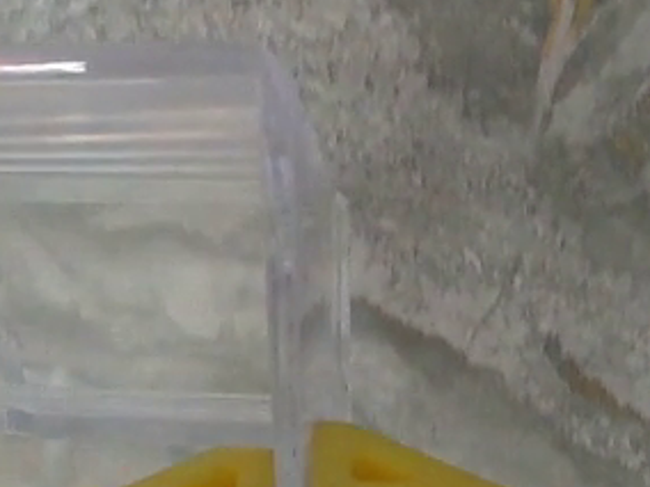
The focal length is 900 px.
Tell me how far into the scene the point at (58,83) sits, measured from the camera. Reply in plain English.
In this image, the depth of the point at (58,83) is roughly 15.7cm.
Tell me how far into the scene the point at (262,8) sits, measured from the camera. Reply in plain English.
In this image, the depth of the point at (262,8) is roughly 15.1cm.
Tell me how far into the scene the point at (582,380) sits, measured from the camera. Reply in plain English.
In this image, the depth of the point at (582,380) is roughly 15.3cm.
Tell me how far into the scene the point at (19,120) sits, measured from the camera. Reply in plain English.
In this image, the depth of the point at (19,120) is roughly 15.9cm.
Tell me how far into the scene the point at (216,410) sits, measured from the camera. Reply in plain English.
In this image, the depth of the point at (216,410) is roughly 16.2cm.
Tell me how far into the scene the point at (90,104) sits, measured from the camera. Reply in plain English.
In this image, the depth of the point at (90,104) is roughly 15.6cm.
